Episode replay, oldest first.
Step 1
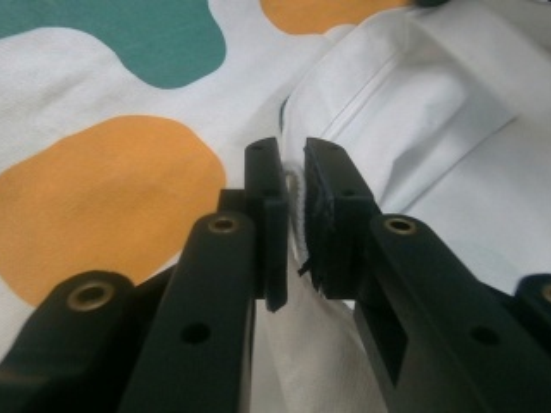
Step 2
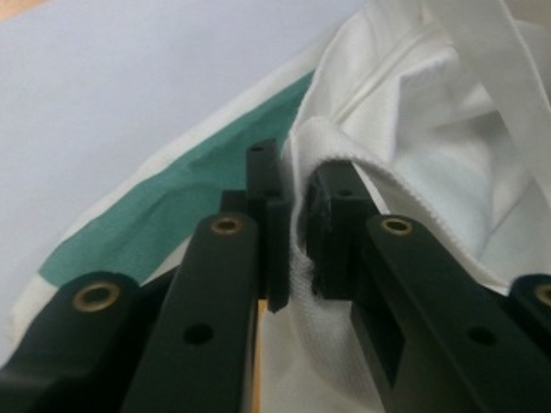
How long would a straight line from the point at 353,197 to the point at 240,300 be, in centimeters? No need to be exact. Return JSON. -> {"value_cm": 4}
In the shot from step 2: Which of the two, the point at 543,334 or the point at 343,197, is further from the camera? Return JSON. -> {"value": "point at 343,197"}
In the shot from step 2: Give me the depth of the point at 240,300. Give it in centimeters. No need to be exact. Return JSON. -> {"value_cm": 6}
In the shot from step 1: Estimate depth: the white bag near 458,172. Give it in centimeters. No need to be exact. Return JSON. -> {"value_cm": 21}
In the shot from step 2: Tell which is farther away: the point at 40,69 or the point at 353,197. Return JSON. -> {"value": "point at 40,69"}
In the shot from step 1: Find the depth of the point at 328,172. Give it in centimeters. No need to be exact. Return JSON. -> {"value_cm": 10}
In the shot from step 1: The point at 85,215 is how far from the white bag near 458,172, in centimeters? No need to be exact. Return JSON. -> {"value_cm": 19}
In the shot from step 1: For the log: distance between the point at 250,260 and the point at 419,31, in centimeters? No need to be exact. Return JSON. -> {"value_cm": 18}
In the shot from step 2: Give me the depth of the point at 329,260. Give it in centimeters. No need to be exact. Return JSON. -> {"value_cm": 9}
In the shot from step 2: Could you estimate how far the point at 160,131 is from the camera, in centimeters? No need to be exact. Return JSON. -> {"value_cm": 22}
